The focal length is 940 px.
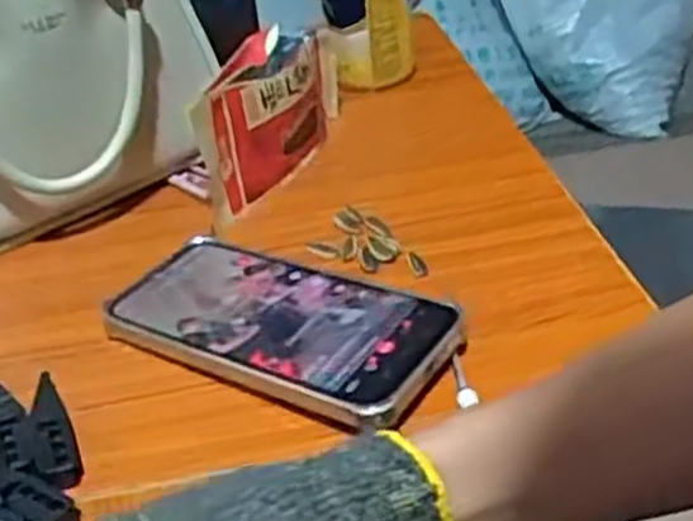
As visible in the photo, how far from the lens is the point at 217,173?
52.2cm

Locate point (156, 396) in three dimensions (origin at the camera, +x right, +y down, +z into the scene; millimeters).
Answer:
(-86, 62, 426)

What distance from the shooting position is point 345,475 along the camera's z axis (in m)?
0.268

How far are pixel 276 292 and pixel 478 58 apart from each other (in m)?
1.385

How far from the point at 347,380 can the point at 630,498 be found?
12.5 cm

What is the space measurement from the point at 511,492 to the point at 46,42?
33.1 cm

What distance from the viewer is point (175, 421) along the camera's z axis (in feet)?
1.346

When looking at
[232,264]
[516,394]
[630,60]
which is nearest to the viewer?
[516,394]

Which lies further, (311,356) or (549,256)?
(549,256)

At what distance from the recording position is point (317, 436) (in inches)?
15.56

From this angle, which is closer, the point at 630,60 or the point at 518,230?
the point at 518,230

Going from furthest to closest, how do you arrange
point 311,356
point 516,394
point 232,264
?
point 232,264
point 311,356
point 516,394

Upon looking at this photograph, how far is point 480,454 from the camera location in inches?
11.57

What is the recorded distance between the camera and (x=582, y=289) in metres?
0.461

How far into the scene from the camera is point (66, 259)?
0.522 m

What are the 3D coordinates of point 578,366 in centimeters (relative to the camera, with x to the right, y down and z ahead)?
(7.8, 3.6, 31.8)

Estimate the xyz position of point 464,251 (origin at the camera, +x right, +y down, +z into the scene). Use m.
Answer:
(0.063, -0.005, 0.503)

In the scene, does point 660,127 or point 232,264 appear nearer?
point 232,264

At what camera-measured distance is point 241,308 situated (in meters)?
0.449

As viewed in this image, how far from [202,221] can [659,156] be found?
4.561 feet

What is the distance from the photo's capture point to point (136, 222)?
55.3 cm

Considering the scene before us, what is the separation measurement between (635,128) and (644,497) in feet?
5.068

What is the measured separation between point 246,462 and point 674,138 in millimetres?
1550
